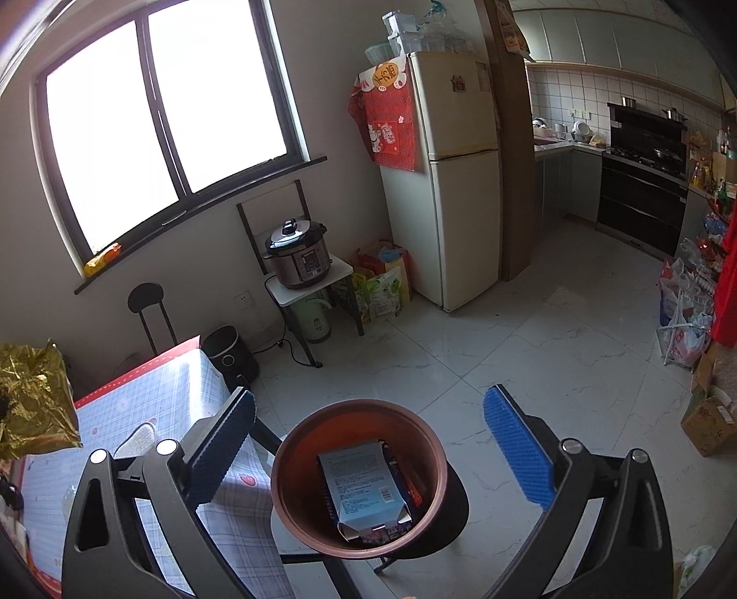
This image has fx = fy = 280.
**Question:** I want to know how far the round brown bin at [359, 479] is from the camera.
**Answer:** 15.7 inches

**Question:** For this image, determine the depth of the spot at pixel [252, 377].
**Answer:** 56.8 inches

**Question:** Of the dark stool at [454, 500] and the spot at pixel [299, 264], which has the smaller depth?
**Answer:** the dark stool at [454, 500]

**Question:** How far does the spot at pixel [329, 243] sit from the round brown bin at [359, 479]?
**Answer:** 56.3 inches

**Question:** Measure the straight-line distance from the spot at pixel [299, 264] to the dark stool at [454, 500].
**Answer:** 41.1 inches

